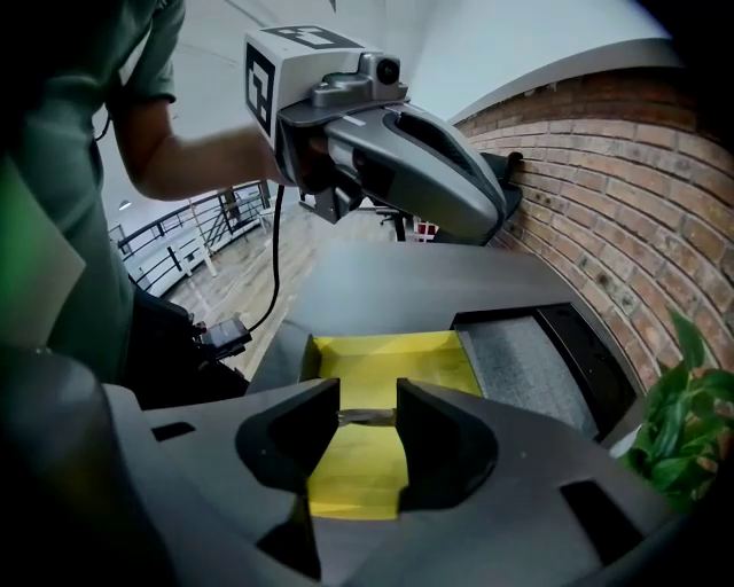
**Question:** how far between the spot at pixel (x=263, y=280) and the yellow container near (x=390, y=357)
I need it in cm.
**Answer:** About 201.6 cm.

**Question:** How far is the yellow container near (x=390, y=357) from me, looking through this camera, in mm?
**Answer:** Somewhere near 244 mm.

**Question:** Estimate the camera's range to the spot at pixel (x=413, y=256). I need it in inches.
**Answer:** About 19.5 in from the camera.

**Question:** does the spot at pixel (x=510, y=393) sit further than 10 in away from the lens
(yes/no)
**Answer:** No

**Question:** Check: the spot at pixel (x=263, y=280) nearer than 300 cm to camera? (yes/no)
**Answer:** Yes

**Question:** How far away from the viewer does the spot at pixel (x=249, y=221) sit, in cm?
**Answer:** 340.2 cm, roughly.

